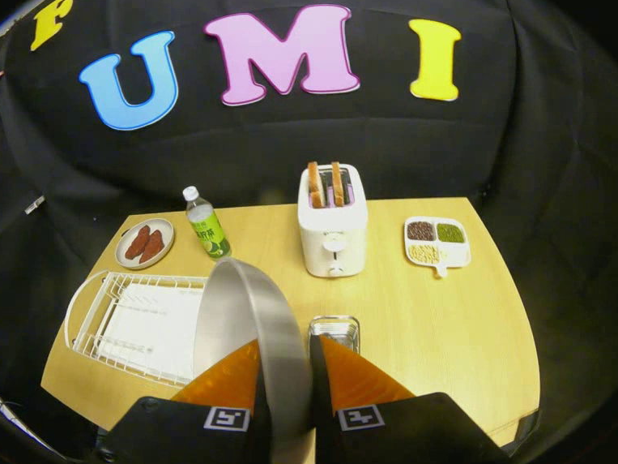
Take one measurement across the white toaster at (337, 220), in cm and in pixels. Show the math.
Physical size ≈ 11.0 cm
Edge pixels: (299, 223), (367, 218)
Size in pixels = √((367 - 299)² + (223 - 218)²) = 68 px
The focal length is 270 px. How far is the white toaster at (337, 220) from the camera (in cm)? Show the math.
Distance from the camera = focal length × physical size / size in pixels = 270 × 11.0 / 68 = 43.7 cm
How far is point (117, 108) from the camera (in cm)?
53.5
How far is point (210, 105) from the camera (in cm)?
57.0
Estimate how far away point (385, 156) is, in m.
0.69
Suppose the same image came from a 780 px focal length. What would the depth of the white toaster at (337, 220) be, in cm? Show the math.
Distance from the camera = focal length × physical size / size in pixels = 780 × 11.0 / 68 = 126.2 cm
